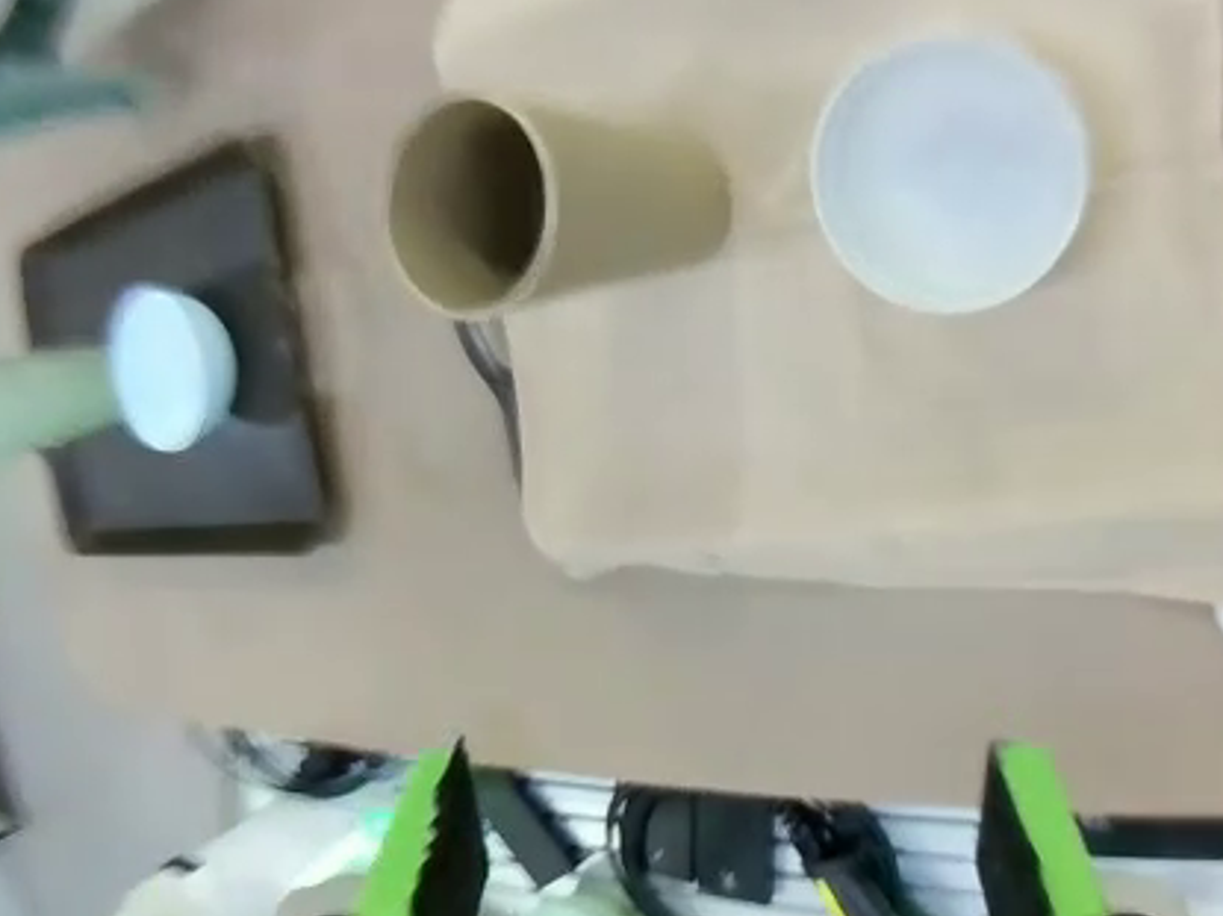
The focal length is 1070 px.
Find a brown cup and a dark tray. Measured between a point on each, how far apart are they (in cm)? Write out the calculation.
Brown cup: pixel (573, 192), depth ≈ 37.3 cm
Dark tray: pixel (201, 231), depth ≈ 70.3 cm
Offset in the image plane ≈ 32.8 cm
Depth offset = 70.3 - 37.3 = 33.0 cm
Distance = sqrt(offset in the image plane^2 + depth offset^2) = sqrt(32.8^2 + 33.0^2) = 46.5 cm
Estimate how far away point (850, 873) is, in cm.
70.7
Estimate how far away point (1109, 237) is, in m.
0.43
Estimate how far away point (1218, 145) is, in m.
0.38
